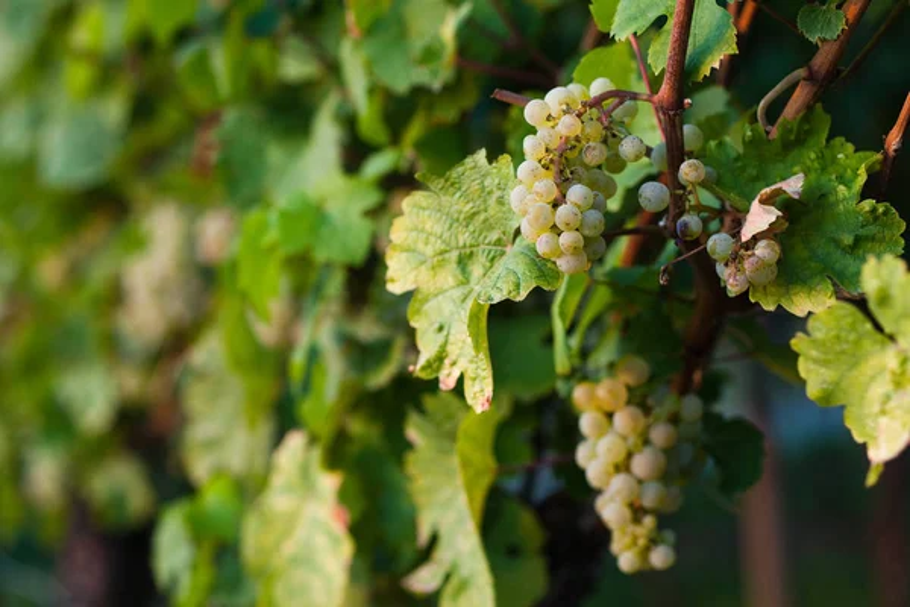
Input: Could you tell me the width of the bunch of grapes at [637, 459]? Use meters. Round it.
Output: 0.07
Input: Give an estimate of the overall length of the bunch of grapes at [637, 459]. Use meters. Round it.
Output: 0.12
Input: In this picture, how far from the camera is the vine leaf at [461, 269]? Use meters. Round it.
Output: 0.69
